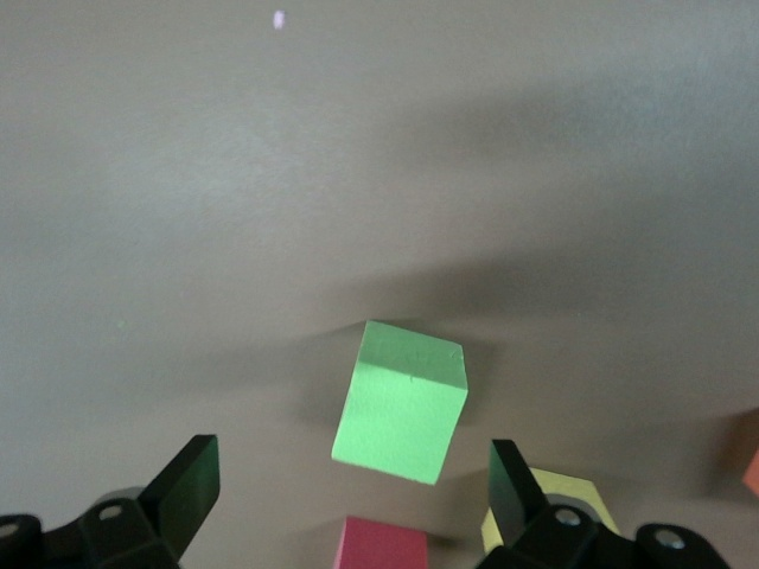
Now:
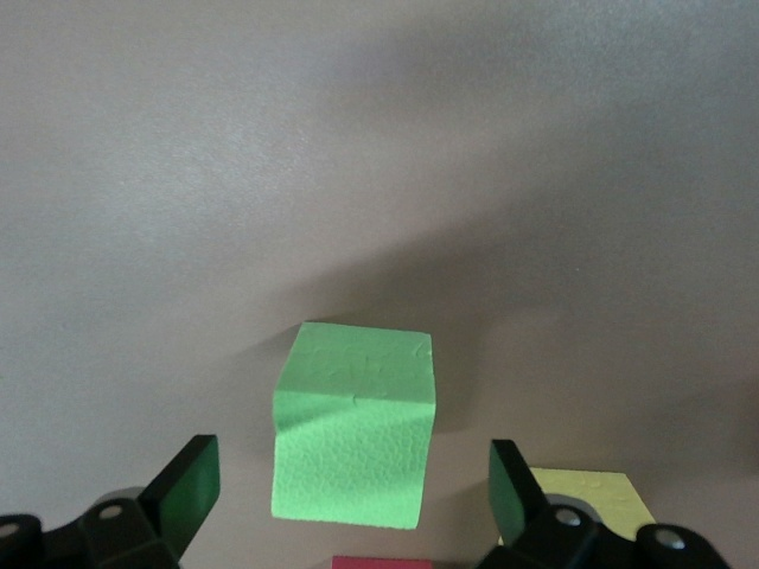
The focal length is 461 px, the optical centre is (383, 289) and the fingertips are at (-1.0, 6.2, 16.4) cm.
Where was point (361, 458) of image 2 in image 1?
[407, 422]
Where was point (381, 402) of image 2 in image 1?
[430, 382]
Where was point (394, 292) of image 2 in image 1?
[438, 308]
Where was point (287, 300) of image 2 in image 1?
[348, 301]
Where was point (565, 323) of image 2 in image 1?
[565, 352]
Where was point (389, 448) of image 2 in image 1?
[429, 418]
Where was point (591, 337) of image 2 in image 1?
[583, 366]
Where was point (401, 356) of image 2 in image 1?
[442, 356]
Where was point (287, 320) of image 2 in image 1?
[348, 317]
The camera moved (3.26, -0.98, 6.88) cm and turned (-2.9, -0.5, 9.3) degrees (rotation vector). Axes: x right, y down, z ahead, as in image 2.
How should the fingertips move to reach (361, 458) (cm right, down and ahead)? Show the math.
Same point in image 1: (407, 422)
Lens distortion: small
Corrected for the turn = (407, 422) rotated by (2.9, 0.5, -9.3) degrees = (430, 391)
Shift in x = 430 - 361 = 69 px
Pixels from centre = 430 - 383 = 47 px
Depth = (focal length × move right - pixels from centre × move ahead) / shift = (461 × 3.26 - 47 × 6.88) / 69 = (1502.86 - 323.36) / 69 = 1179.5 / 69 = 17.1 cm
Right of the camera = (x - centre x) × depth / focal length = (361 - 383) × 17.1 / 461 = -0.8 cm
Down from the camera = (y - centre y) × depth / focal length = (458 - 289) × 17.1 / 461 = 6.3 cm
From the fingertips = (right, down, depth) - fingertips = (-0.8, 6.3, 17.1) - (-1.0, 6.2, 16.4) = (0.2, 0.1, 0.7) cm
Between the fingers? maybe
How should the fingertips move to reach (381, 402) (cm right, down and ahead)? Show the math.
Same point in image 1: (430, 382)
Lens distortion: small
Corrected for the turn = (430, 382) rotated by (2.9, 0.5, -9.3) degrees = (446, 349)
Shift in x = 446 - 381 = 65 px
Pixels from centre = 446 - 383 = 63 px
Depth = (focal length × move right - pixels from centre × move ahead) / shift = (461 × 3.26 - 63 × 6.88) / 65 = (1502.86 - 433.44) / 65 = 1069.42 / 65 = 16.5 cm
Right of the camera = (x - centre x) × depth / focal length = (381 - 383) × 16.5 / 461 = -0.1 cm
Down from the camera = (y - centre y) × depth / focal length = (402 - 289) × 16.5 / 461 = 4.0 cm
From the fingertips = (right, down, depth) - fingertips = (-0.1, 4.0, 16.5) - (-1.0, 6.2, 16.4) = (0.9, -2.2, 0.1) cm
Between the fingers? no
